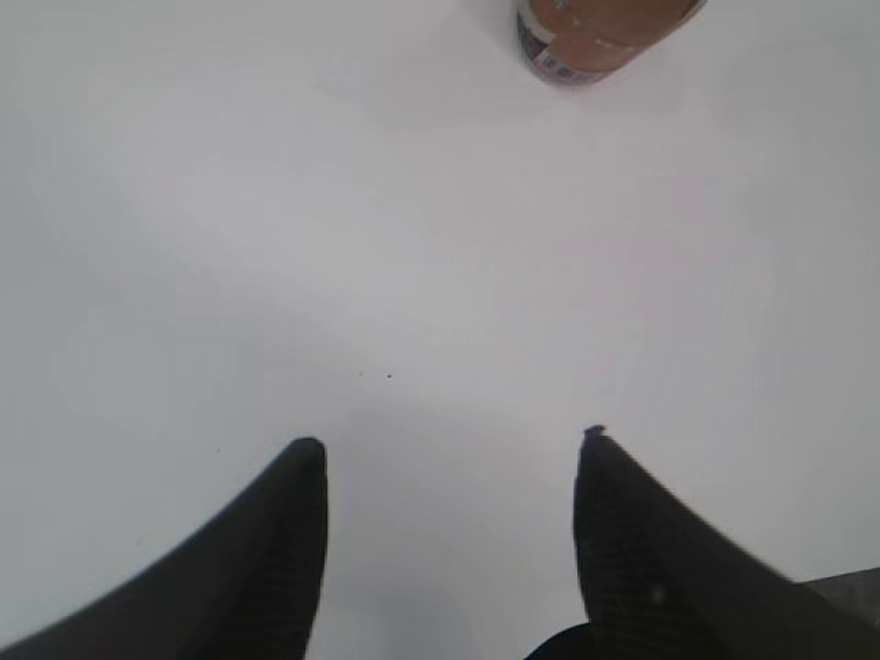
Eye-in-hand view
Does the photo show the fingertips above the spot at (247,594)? Yes.
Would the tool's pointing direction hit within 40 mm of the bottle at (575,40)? no
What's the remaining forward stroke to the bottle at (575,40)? Looking down the gripper's axis, the fingertips are behind the bottle at (575,40) by 18.8 cm.
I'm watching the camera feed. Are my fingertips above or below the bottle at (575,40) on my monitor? In the frame, the fingertips are below the bottle at (575,40).
